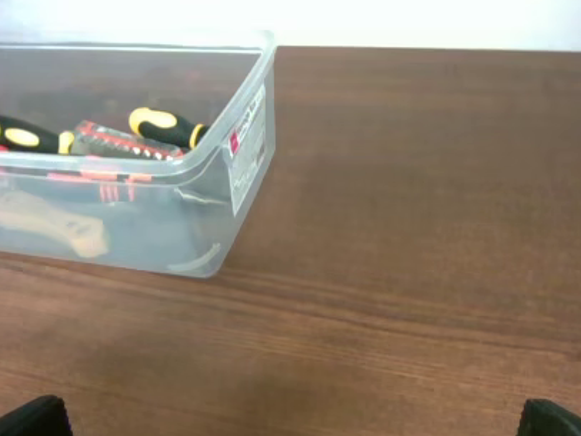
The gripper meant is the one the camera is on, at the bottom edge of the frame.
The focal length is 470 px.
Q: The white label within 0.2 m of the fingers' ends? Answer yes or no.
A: No.
